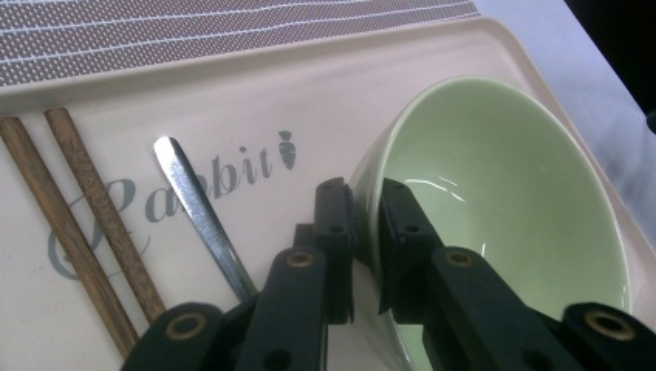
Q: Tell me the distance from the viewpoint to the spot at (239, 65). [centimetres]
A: About 16.1 centimetres
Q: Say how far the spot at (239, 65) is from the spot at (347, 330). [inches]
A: About 5.2 inches
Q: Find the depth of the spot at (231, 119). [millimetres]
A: About 154 millimetres
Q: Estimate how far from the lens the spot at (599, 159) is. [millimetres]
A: About 316 millimetres
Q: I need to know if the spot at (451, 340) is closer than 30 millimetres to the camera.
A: Nope
